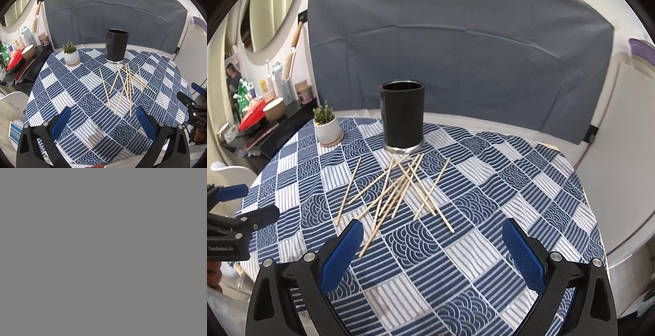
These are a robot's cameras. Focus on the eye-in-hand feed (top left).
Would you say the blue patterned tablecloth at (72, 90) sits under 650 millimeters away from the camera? Yes
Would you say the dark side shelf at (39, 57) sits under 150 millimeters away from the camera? No
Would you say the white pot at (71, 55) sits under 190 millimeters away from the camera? No
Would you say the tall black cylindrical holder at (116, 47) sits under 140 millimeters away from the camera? No
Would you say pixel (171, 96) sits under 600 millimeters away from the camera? Yes
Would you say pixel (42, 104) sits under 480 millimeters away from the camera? Yes
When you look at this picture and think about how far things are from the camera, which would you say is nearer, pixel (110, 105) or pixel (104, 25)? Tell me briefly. Pixel (110, 105), by the look of it.
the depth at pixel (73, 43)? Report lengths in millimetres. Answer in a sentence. I'd say 512 millimeters.
